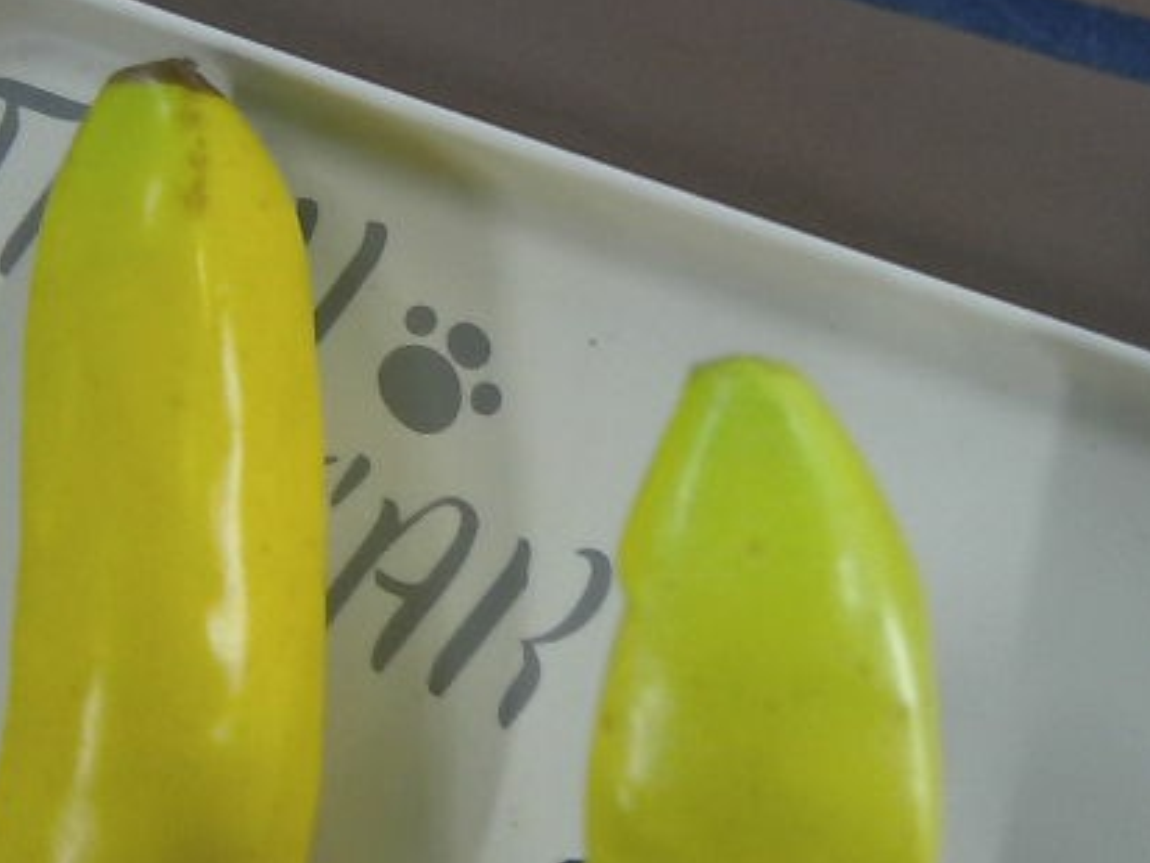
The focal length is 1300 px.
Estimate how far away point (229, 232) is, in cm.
17.3
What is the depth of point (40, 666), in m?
0.17
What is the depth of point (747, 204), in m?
0.20
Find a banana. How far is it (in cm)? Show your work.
Location: (160, 761)
Edge pixels: (22, 478), (324, 508)
Span in the image = sqrt((324 - 22)**2 + (508 - 478)**2) = 303 px
Physical span ~ 3.9 cm
Depth = focal length * physical span / span in the image = 1300 * 3.9 / 303 = 16.7 cm
